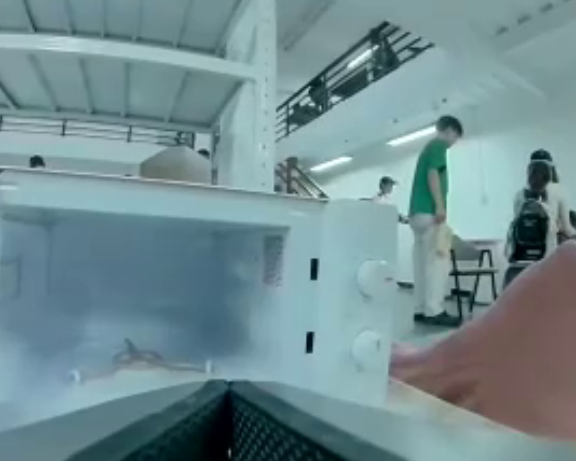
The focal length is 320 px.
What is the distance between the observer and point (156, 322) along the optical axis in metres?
0.50

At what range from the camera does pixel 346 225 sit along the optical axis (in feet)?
1.11

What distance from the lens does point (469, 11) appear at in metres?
2.37

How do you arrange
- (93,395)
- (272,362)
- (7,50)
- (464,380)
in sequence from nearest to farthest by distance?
(93,395) → (272,362) → (464,380) → (7,50)

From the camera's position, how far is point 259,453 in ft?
0.28

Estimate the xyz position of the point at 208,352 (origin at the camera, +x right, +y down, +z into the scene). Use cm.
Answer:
(-10.8, 17.2, 42.9)

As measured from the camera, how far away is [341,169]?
5528 mm

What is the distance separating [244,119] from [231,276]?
2.653 ft

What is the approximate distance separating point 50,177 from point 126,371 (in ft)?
0.75

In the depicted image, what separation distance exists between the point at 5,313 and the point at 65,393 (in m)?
0.15

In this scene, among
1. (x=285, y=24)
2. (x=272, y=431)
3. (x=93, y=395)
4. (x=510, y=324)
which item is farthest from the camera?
(x=285, y=24)

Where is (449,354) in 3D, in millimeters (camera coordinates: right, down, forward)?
(302, 225, 567)

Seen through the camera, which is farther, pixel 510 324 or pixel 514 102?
pixel 514 102

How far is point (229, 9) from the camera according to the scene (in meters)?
1.19

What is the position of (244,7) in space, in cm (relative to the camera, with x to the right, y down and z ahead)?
(-14.4, -90.4, 115.2)

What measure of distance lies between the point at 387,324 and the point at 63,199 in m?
0.34

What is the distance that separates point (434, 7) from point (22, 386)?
3211 mm

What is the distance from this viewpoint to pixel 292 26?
145.58 inches

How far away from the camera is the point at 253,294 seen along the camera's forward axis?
1.308 ft

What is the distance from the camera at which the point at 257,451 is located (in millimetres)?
85

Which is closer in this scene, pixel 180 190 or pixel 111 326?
pixel 180 190

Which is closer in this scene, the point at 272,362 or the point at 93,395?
the point at 93,395

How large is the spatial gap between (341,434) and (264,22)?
1247 millimetres
